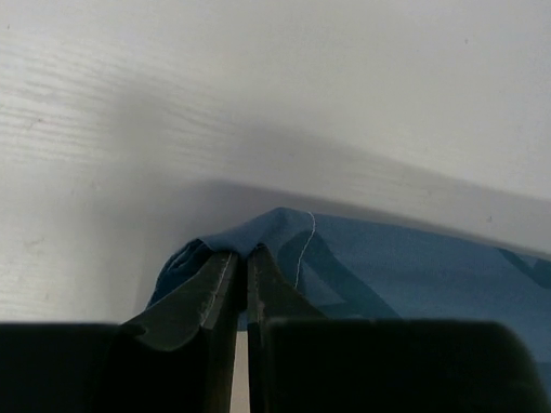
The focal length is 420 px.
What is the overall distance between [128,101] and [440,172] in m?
0.185

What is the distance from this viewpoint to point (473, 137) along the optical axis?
26.6cm

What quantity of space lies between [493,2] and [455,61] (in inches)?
1.68

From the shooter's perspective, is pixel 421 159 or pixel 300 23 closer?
pixel 300 23

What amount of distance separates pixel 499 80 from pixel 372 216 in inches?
4.65

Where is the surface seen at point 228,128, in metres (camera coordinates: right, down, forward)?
(-0.024, -0.040, 0.217)

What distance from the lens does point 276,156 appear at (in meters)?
0.228

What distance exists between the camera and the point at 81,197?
0.661 ft

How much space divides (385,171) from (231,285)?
165mm

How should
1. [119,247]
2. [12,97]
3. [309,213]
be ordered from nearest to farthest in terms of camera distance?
1. [12,97]
2. [119,247]
3. [309,213]

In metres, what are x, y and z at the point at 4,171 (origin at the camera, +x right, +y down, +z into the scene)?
(-0.125, -0.016, 0.189)

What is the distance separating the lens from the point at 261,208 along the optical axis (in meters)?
0.231

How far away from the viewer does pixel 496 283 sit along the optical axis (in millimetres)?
284

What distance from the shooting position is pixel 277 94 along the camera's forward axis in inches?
8.75

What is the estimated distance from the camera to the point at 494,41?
259 mm

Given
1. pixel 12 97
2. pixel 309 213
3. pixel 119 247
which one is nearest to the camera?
pixel 12 97

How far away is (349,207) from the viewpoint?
0.247 meters

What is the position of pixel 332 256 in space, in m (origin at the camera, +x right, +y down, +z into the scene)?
(0.033, 0.029, 0.246)

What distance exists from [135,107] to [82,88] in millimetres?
25

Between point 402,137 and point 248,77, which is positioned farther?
point 402,137

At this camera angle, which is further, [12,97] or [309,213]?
[309,213]

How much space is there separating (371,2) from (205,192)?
0.450 feet

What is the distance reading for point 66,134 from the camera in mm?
194
